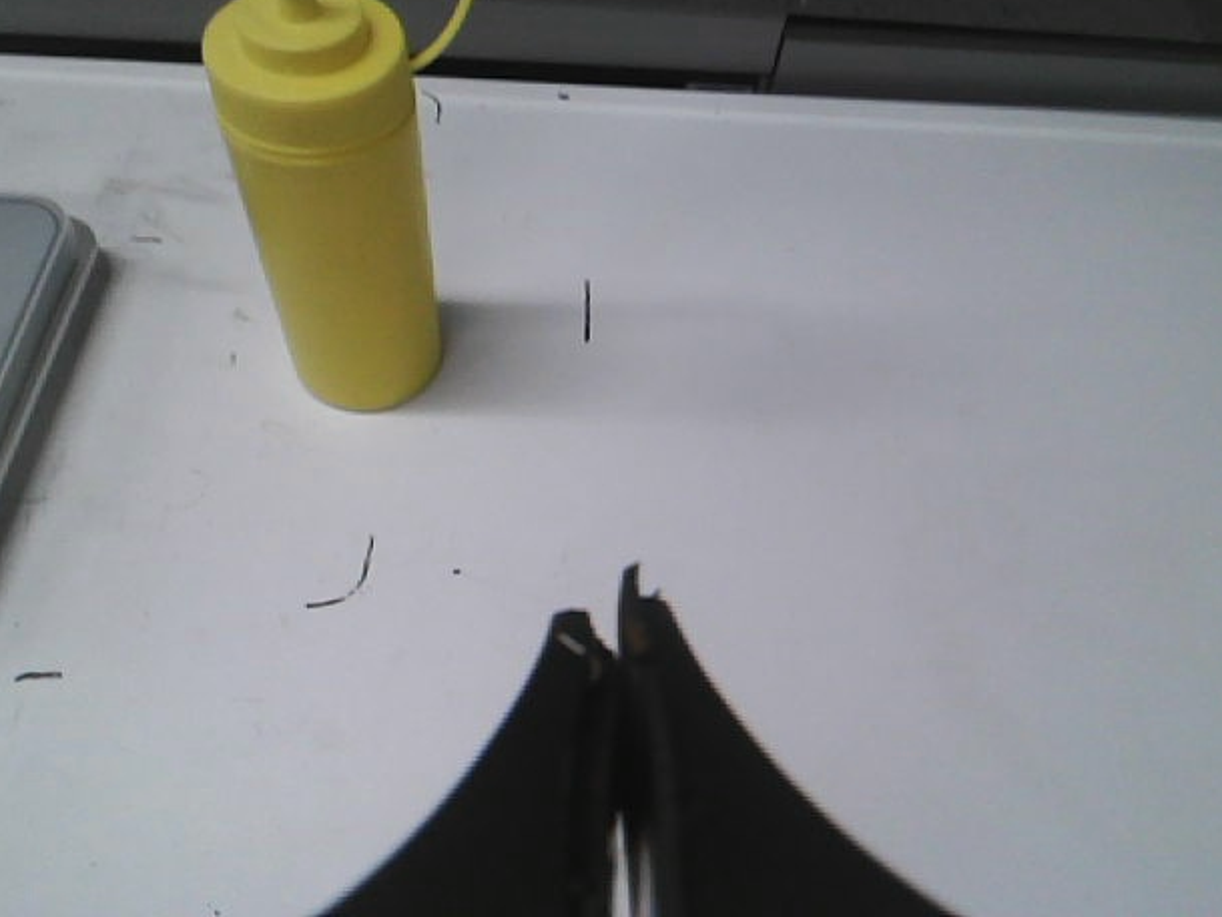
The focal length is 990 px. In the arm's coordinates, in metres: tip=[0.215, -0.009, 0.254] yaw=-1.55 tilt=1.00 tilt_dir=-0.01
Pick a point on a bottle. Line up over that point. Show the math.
Bottle: pixel (306, 55)
Where the gripper would land: below the picture
Error right in the picture ≈ -0.084 m
Error up in the picture ≈ 0.208 m
Picture right, in the arm's axes = (cos(yaw), sin(yaw)) = (cos(-1.55), sin(-1.55)) = (0.021, -1.000)
Picture up, in the arm's axes = (-sin(yaw), cos(yaw)) = (1.000, 0.021)
Move = error right × picture right + error up × picture up = -0.084 × (0.021, -1.000) + 0.208 × (1.000, 0.021) = (0.206, 0.088) m
Target = tip + move = (0.215, -0.009) + (0.206, 0.088) = (0.421, 0.079) m
Distance to move = √(0.206² + 0.088²) = 0.224 m
Already lined up (within 0.02 m)? 0.224 ≥ 0.02, so no
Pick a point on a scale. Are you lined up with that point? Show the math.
Scale: pixel (33, 265)
Where the gripper would land: below the picture
Error right in the picture ≈ -0.226 m
Error up in the picture ≈ 0.246 m
Picture right, in the arm's axes = (cos(yaw), sin(yaw)) = (cos(-1.55), sin(-1.55)) = (0.021, -1.000)
Picture up, in the arm's axes = (-sin(yaw), cos(yaw)) = (1.000, 0.021)
Move = error right × picture right + error up × picture up = -0.226 × (0.021, -1.000) + 0.246 × (1.000, 0.021) = (0.241, 0.231) m
Target = tip + move = (0.215, -0.009) + (0.241, 0.231) = (0.456, 0.222) m
Distance to move = √(0.241² + 0.231²) = 0.334 m
Lined up (within 0.02 m)? 0.334 ≥ 0.02, so no
